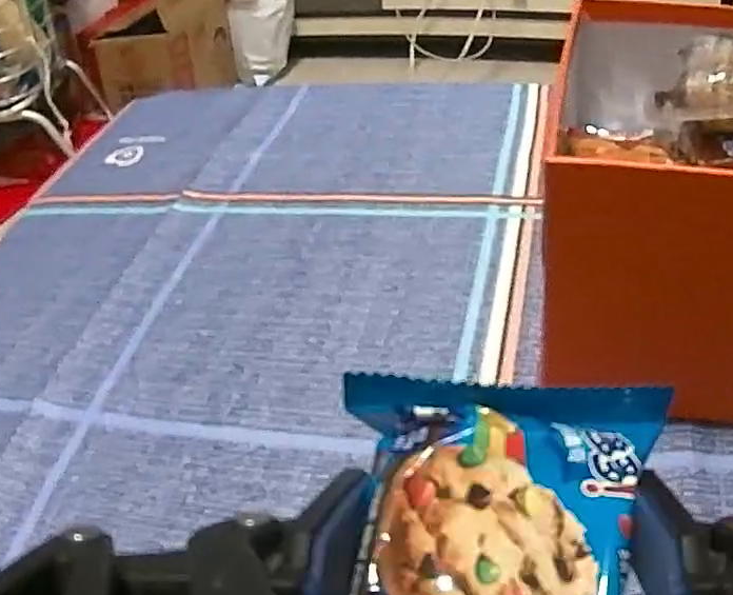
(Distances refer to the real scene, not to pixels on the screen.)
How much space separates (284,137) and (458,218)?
15.1 cm

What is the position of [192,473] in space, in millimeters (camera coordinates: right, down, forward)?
(-66, 64, 284)

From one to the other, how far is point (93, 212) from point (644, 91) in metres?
0.316

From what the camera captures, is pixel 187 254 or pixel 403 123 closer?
pixel 187 254

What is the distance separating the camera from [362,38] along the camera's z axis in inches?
64.84

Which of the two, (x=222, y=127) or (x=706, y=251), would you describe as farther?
(x=222, y=127)

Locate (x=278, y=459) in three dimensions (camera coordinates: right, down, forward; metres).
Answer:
(-0.033, 0.059, 0.284)

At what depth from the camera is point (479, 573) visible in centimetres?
12.5

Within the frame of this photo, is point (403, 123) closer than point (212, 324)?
No

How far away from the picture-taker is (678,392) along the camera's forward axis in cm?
25.5

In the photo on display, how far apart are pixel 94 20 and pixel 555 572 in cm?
167.2

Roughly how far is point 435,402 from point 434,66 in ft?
4.913

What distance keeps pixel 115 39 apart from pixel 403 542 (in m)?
1.451

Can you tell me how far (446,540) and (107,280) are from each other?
305mm

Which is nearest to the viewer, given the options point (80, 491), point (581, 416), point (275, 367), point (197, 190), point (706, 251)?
point (581, 416)

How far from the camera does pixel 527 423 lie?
146mm

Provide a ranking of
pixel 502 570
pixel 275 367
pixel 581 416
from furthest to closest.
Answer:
pixel 275 367 > pixel 581 416 > pixel 502 570

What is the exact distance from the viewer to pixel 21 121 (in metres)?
1.352

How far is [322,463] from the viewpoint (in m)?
0.279

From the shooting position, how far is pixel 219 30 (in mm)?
1528

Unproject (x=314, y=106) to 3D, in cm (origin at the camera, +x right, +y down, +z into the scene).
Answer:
(-3.7, -12.7, 51.9)

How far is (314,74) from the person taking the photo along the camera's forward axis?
5.266ft

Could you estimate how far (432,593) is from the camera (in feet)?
0.405
